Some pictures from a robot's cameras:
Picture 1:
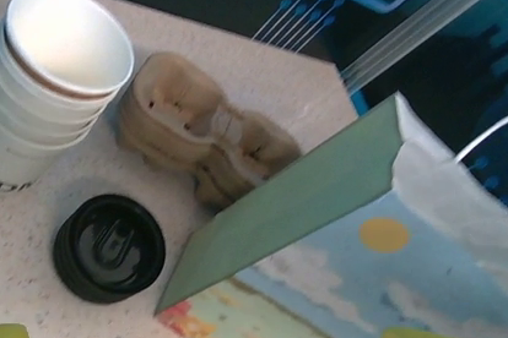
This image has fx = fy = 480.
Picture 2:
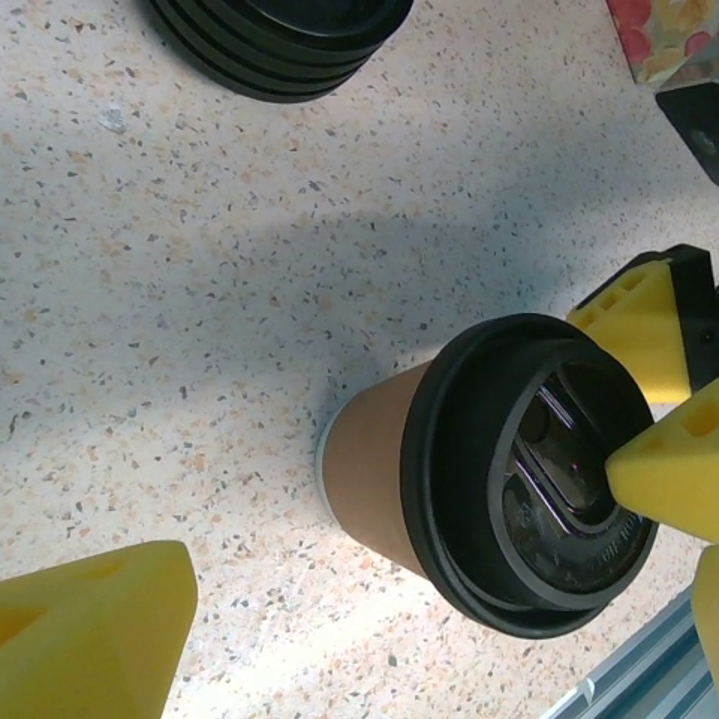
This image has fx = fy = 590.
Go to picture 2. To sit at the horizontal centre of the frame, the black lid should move left.
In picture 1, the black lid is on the left.
